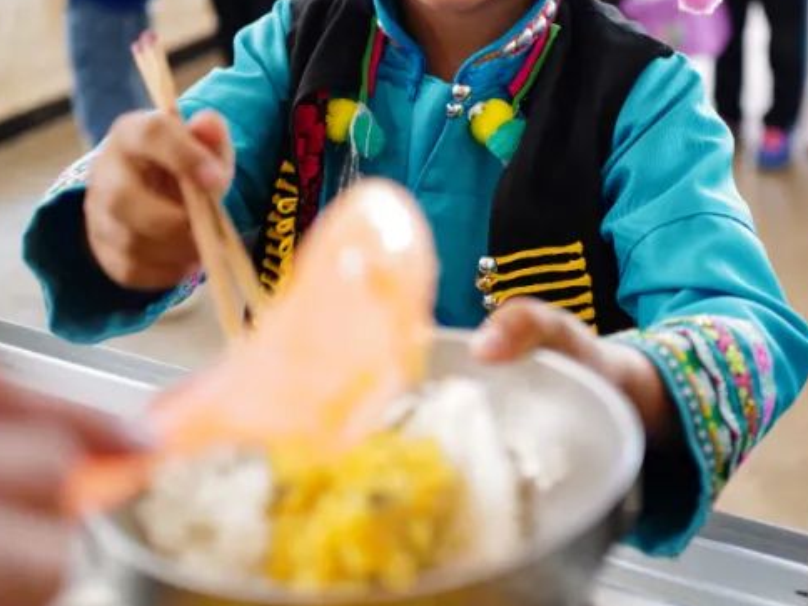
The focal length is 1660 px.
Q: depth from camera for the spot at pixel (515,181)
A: 855 mm
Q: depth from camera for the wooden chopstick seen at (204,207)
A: 694 mm
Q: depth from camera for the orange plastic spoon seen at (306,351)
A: 525 mm
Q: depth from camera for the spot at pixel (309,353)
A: 525 mm
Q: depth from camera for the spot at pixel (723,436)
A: 720 mm
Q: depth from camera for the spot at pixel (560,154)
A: 867 mm
